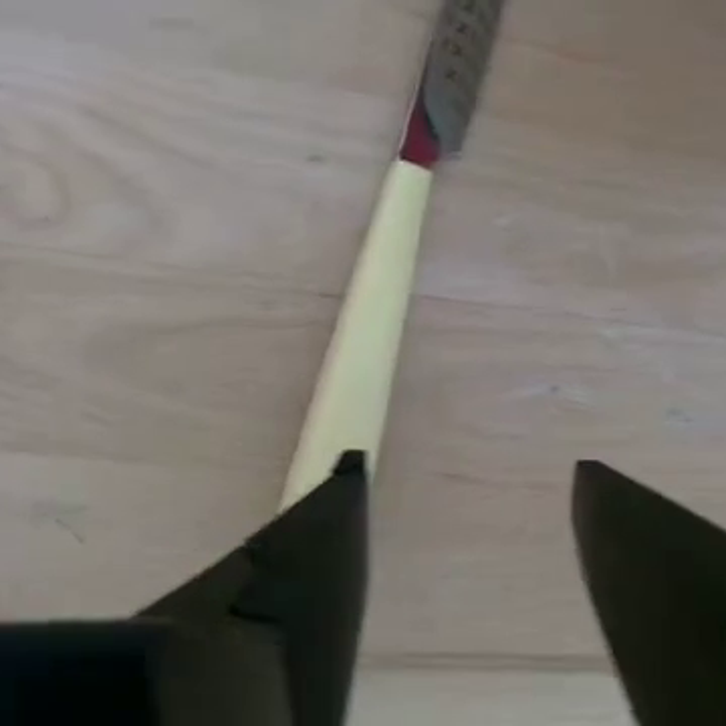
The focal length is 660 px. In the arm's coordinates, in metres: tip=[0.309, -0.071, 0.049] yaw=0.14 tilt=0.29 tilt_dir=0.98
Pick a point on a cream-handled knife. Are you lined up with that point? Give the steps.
Cream-handled knife: at (351, 392)
Going straight down, the gripper lands at: (403, 412)
Error right in the image ~ -0.013 m
Error up in the image ~ 0.006 m
Image right, in the arm's axes = (cos(yaw), sin(yaw)) = (cos(0.14), sin(0.14)) = (0.990, 0.140)
Image up, in the arm's axes = (-sin(yaw), cos(yaw)) = (-0.140, 0.990)
Move = error right * image right + error up * image up = -0.013 * (0.990, 0.140) + 0.006 * (-0.140, 0.990) = (-0.014, 0.004) m
Target = tip + move = (0.309, -0.071) + (-0.014, 0.004) = (0.295, -0.067) m
Length of the move = sqrt((-0.014)**2 + 0.004**2) = 0.015 m
Lined up (within 0.02 m)? 0.015 < 0.02, so yes
